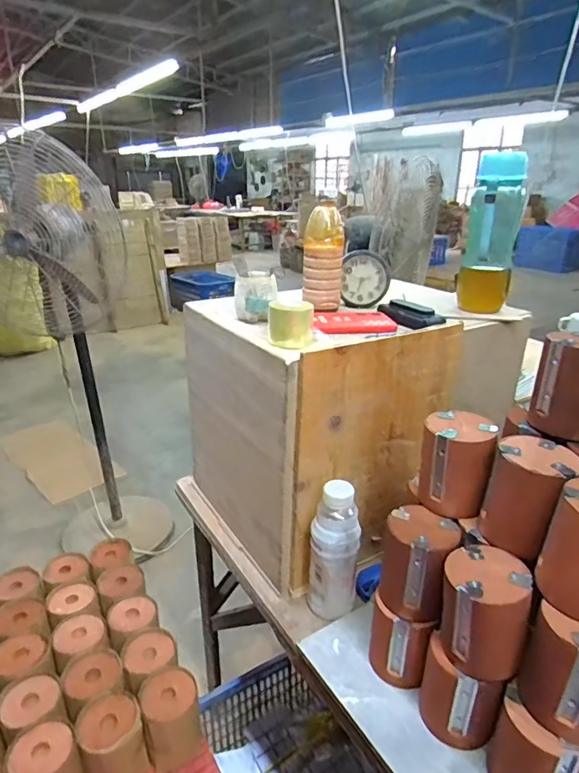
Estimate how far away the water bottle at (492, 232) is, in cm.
74.8
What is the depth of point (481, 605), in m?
0.45
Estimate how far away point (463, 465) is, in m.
0.53
